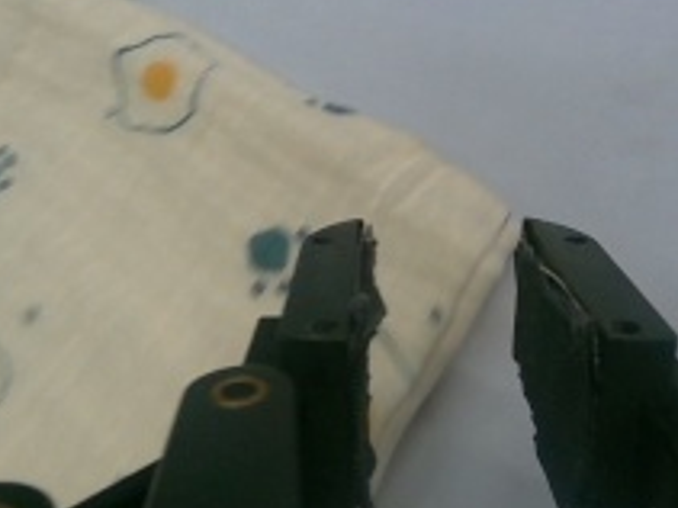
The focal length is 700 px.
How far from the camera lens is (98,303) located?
17.0 centimetres

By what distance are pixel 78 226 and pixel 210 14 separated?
0.08m

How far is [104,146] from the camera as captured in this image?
0.626 feet

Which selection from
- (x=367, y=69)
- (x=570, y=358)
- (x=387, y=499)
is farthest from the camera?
(x=367, y=69)

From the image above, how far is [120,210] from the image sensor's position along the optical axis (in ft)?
0.59

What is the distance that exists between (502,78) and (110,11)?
119 mm

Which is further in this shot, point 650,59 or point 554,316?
point 650,59

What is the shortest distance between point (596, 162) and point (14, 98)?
16.2 centimetres

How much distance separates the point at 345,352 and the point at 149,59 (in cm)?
15.0

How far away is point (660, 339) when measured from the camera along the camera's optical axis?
0.07 metres

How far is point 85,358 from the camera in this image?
16.5 centimetres

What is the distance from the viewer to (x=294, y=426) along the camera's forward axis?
67 millimetres

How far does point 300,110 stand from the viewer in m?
0.18

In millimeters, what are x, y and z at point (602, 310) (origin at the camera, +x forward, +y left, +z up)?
(77, -30, -6)

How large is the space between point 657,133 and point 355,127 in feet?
0.24

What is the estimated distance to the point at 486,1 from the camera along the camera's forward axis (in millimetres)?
193

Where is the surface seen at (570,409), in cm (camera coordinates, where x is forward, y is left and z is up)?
(8.1, -2.7, -1.8)

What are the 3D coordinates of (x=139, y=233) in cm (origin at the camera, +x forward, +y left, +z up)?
(17.7, 4.9, 0.5)

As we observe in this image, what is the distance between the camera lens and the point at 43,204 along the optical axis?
0.609ft

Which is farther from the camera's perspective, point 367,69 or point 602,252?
point 367,69

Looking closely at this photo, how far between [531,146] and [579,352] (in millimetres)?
100

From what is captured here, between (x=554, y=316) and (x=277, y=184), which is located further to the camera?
(x=277, y=184)

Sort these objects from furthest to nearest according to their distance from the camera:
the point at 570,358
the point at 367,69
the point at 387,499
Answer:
1. the point at 367,69
2. the point at 387,499
3. the point at 570,358
